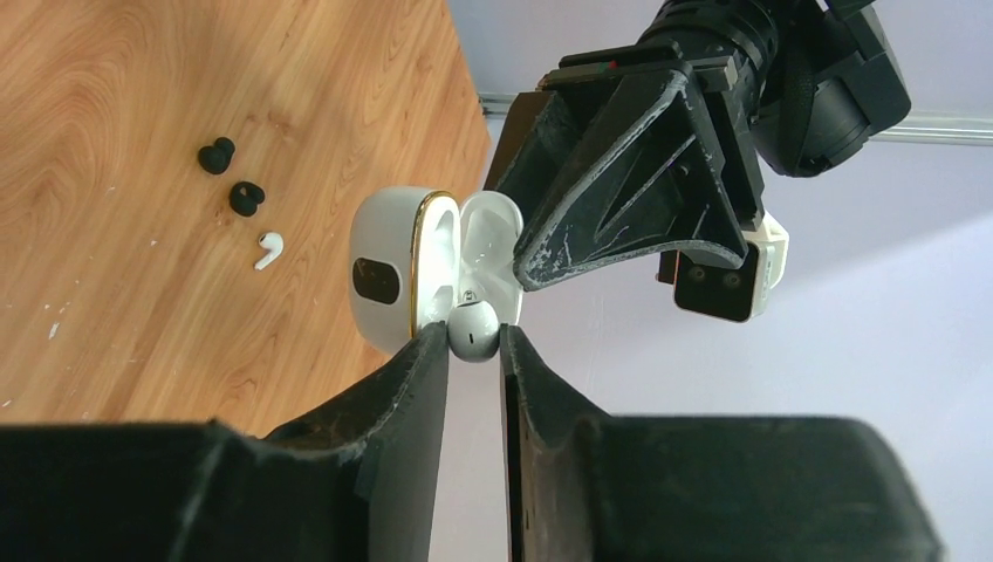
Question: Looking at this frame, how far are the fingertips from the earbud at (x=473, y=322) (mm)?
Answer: approximately 6 mm

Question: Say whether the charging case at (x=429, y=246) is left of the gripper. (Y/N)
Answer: Y

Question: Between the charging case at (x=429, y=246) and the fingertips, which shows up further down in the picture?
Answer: the fingertips

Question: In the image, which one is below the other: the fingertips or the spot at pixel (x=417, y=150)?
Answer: the fingertips

